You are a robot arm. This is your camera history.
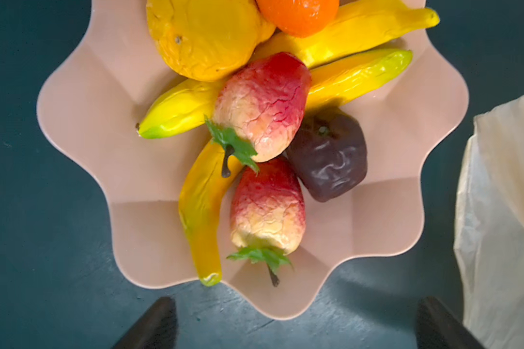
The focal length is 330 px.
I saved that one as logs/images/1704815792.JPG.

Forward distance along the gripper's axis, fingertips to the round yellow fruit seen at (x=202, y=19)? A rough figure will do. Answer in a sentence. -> I'd say 5 inches.
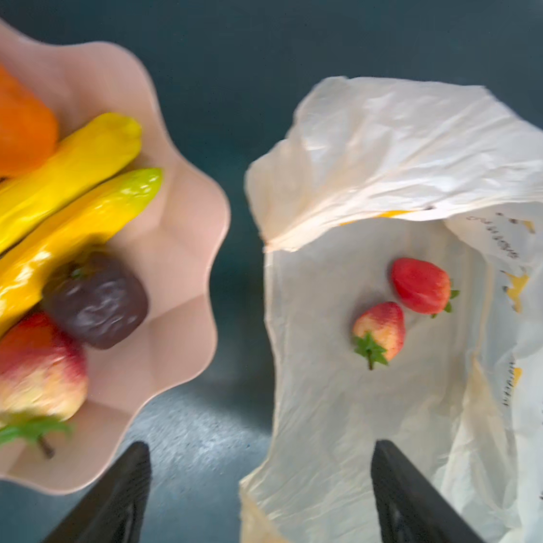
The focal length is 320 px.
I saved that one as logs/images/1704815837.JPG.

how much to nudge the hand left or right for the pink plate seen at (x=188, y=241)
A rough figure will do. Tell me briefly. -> Probably 2 inches left.
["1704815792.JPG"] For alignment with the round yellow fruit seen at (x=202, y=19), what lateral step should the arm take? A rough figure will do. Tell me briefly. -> 2 inches left, approximately.
